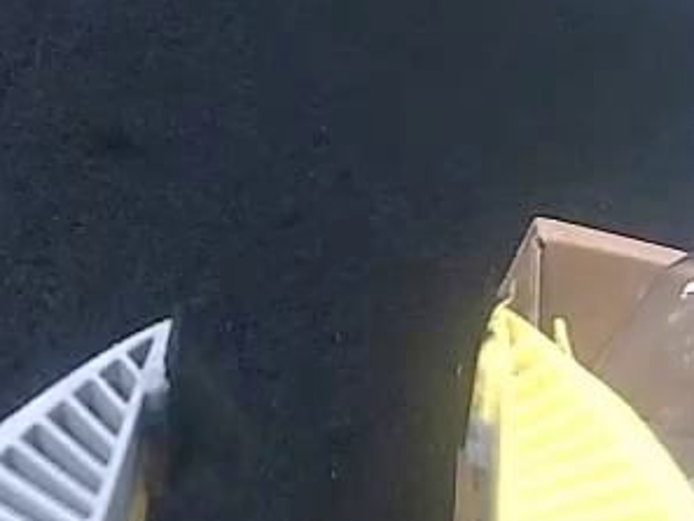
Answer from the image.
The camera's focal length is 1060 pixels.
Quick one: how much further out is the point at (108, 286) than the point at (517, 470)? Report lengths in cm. About 13.5 centimeters
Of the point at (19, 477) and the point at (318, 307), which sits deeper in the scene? The point at (318, 307)
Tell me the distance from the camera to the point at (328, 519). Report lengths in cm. About 22.3 centimeters
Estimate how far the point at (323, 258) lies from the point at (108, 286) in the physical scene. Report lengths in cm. About 5.4 centimeters
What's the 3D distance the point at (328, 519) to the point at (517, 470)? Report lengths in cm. About 12.0 centimeters
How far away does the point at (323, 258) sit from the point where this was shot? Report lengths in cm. About 26.6 centimeters
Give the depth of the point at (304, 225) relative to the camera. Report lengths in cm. About 27.1 centimeters
